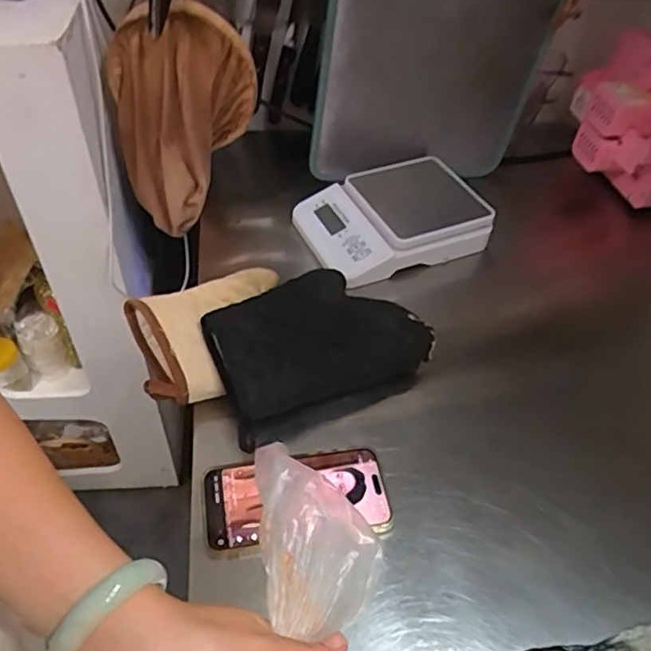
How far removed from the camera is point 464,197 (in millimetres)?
756

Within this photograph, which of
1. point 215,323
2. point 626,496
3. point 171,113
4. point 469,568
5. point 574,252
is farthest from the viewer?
point 626,496

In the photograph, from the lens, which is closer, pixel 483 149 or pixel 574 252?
pixel 483 149

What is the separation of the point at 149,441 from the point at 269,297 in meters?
0.61

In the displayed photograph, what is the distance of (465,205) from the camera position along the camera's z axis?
73.9 cm

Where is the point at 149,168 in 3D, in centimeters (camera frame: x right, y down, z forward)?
(-24.3, -21.5, 78.6)

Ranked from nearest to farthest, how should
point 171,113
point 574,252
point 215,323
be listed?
point 215,323, point 171,113, point 574,252

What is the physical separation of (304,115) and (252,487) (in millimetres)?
631

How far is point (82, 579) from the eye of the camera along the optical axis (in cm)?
27.3

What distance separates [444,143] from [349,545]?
0.63 m

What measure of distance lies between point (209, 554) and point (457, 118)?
628mm

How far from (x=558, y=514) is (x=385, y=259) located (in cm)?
66.3

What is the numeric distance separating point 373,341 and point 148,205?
16.38 inches

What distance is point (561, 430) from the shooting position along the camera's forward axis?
3.436 feet

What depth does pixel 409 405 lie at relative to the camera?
118.2cm

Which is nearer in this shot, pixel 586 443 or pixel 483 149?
pixel 483 149

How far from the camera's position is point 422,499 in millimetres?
529

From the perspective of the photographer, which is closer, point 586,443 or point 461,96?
point 461,96

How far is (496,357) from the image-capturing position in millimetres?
1080

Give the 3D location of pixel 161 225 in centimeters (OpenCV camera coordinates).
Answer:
(-23.6, -14.3, 82.4)

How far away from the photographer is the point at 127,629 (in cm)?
26.3

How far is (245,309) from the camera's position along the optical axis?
0.57 metres

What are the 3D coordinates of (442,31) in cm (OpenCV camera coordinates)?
(14.0, -35.3, 71.0)
